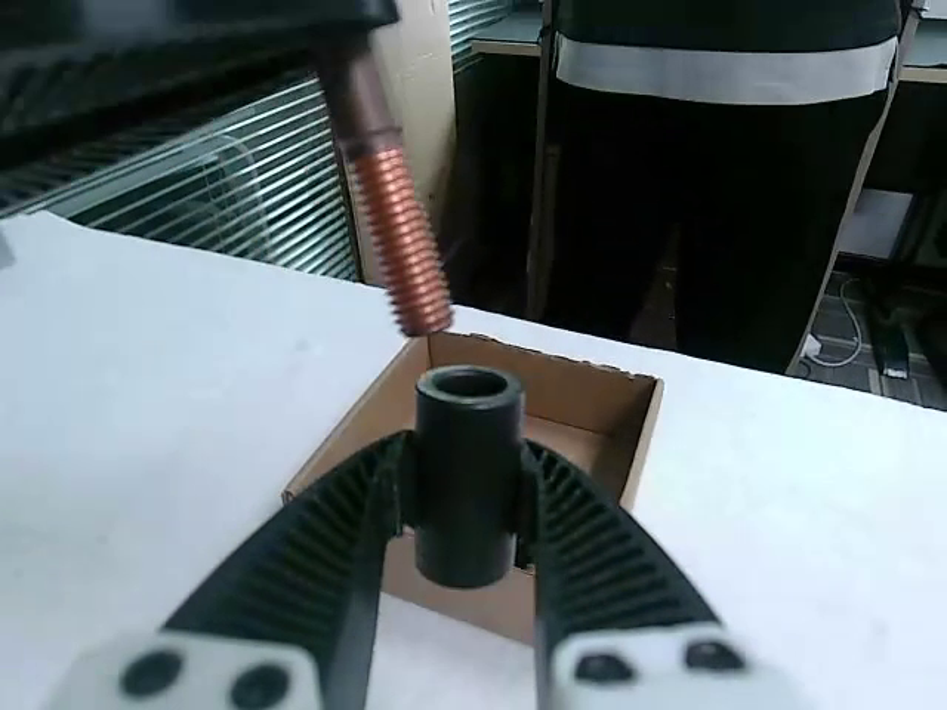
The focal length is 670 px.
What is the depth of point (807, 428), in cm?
42.1
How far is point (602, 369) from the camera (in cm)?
38.9
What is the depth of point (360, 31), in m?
0.093
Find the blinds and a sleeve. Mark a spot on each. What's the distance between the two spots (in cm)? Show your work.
Blinds: at (274, 163), depth ≈ 104.0 cm
Sleeve: at (469, 474), depth ≈ 12.5 cm
Offset in the image plane ≈ 45.8 cm
Depth offset = 104.0 - 12.5 = 91.5 cm
Distance = sqrt(offset in the image plane^2 + depth offset^2) = sqrt(45.8^2 + 91.5^2) = 102.3 cm
